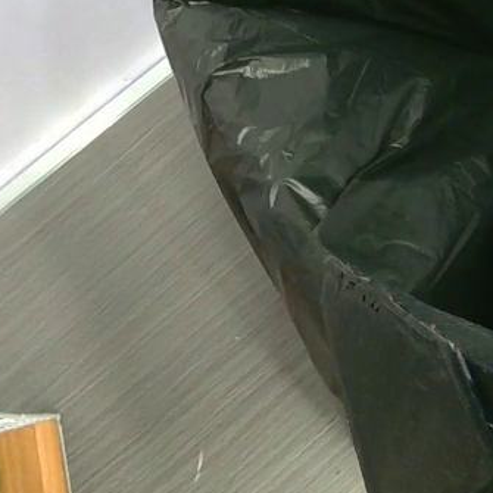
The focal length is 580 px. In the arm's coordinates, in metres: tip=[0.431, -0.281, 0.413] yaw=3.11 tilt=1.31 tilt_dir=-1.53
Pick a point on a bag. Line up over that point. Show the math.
Bag: pixel (386, 64)
Going straight down, the gripper lands at: (274, 403)
Error right in the image ≈ 0.080 m
Error up in the image ≈ 0.105 m
Image right, in the arm's axes = (cos(yaw), sin(yaw)) = (cos(3.11), sin(3.11)) = (-1.000, 0.032)
Image up, in the arm's axes = (-sin(yaw), cos(yaw)) = (-0.032, -1.000)
Move = error right × image right + error up × image up = 0.080 × (-1.000, 0.032) + 0.105 × (-0.032, -1.000) = (-0.083, -0.102) m
New position = tip + move = (0.431, -0.281) + (-0.083, -0.102) = (0.348, -0.383) m
Length of the move = √((-0.083)² + (-0.102)²) = 0.132 m
Lined up to begin with (within 0.02 m)? 0.132 ≥ 0.02, so no
